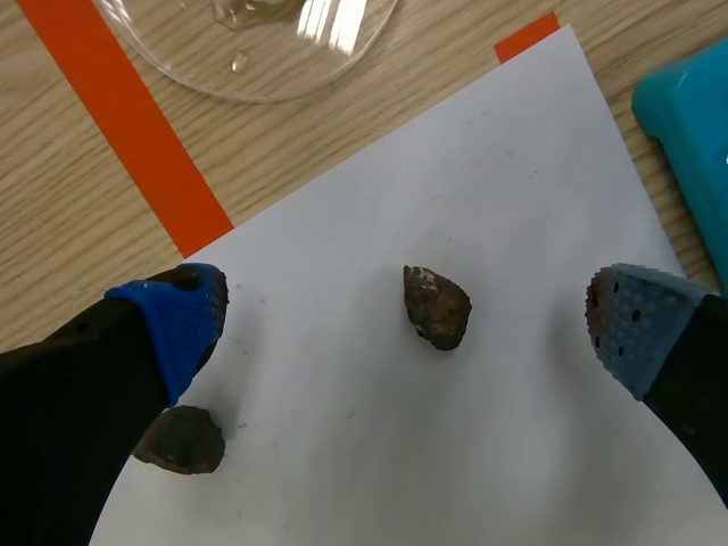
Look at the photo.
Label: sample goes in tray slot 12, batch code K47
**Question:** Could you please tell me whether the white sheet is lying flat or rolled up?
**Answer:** The white sheet is lying flat.

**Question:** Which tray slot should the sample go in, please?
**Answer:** Tray slot 12

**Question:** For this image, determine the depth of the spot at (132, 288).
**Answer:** 0.085 meters

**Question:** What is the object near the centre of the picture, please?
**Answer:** It is a small, dark brown lump that looks like a rock.

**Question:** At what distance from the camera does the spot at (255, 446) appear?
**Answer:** 0.158 meters

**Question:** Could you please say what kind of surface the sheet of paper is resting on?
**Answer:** A light wood-grain tabletop

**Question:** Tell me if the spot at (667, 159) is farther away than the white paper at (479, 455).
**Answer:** no

